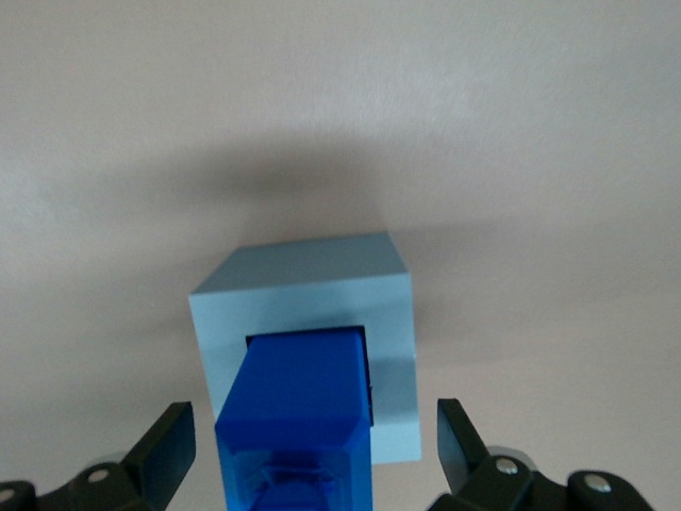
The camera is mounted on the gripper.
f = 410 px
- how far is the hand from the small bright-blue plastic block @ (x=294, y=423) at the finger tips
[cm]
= 3.6
